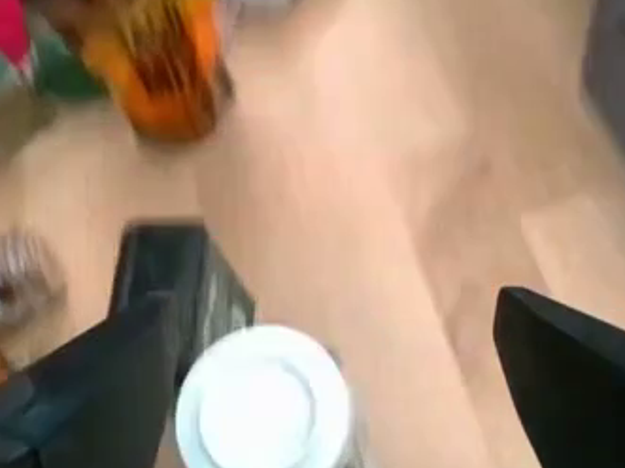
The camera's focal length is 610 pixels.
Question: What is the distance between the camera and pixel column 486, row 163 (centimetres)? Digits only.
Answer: 29.6

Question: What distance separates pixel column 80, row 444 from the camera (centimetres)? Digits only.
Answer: 6.7

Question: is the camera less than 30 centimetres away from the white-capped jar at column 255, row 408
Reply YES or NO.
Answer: YES

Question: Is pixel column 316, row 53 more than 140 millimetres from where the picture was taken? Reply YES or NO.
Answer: YES

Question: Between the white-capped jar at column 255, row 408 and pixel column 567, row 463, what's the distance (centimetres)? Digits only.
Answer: 8.2

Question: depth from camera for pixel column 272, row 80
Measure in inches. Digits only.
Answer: 13.3

